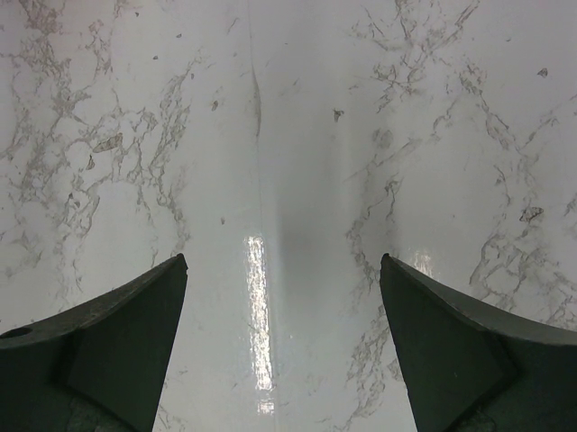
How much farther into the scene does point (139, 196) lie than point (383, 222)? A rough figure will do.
about 3 centimeters
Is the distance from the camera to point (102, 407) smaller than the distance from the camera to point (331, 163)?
yes
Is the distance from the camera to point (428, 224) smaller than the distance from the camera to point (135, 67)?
yes
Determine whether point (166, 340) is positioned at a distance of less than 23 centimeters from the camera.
yes
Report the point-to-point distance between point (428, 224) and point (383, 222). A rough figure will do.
about 3 centimeters
